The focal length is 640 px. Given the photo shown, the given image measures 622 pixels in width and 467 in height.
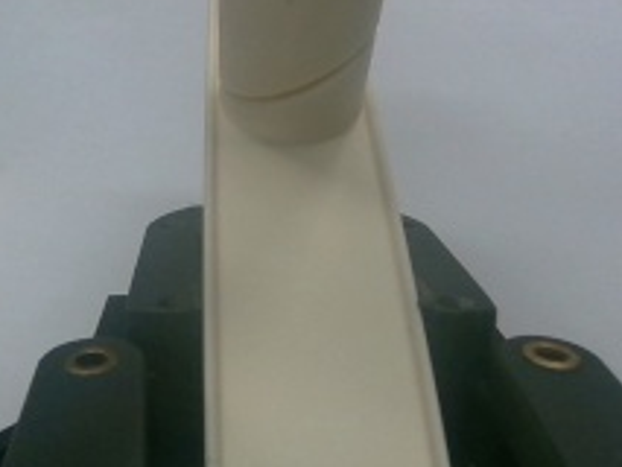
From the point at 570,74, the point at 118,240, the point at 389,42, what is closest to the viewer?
the point at 118,240

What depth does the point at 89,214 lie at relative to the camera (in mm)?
208

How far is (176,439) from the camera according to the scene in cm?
7.7

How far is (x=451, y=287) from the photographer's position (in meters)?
0.088

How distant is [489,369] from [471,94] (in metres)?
0.174

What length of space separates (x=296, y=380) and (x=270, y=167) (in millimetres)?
33

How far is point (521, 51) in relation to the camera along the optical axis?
0.252m

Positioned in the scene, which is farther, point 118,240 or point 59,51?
point 59,51

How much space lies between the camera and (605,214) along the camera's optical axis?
19.4cm

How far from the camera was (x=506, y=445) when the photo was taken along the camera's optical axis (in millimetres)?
73

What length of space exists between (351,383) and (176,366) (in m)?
0.022

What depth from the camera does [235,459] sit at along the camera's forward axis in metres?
0.066

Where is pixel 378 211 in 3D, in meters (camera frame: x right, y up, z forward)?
(0.009, 0.003, 0.089)

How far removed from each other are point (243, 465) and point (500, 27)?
0.238 meters

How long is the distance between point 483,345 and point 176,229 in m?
0.050

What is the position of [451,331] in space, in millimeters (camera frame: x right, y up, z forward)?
(17, -13, 82)

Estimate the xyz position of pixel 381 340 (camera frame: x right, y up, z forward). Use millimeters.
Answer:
(8, -13, 77)

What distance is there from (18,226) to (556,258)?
0.168 metres

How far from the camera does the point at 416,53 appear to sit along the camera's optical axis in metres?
0.256

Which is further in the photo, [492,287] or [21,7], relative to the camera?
[21,7]

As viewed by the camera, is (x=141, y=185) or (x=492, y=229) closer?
(x=492, y=229)

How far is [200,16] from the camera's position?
290 millimetres

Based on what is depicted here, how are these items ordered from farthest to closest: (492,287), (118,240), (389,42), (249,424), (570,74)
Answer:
(389,42) > (570,74) > (118,240) > (492,287) > (249,424)
